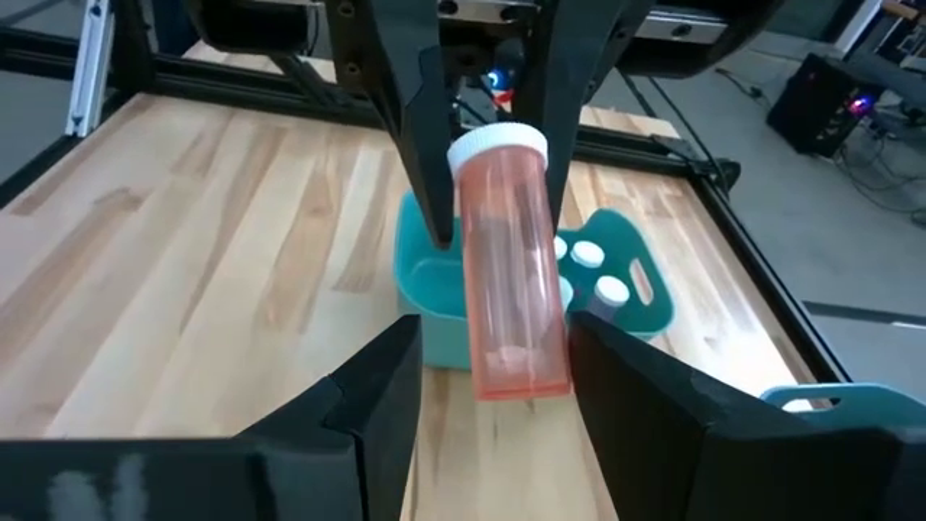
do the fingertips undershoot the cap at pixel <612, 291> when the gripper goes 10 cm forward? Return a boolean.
True

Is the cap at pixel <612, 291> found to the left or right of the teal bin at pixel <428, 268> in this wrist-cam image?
Right

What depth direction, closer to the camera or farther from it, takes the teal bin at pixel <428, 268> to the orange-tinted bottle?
Closer

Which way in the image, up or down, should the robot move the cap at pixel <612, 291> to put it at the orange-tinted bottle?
Up

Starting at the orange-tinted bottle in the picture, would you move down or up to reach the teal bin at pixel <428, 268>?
Down

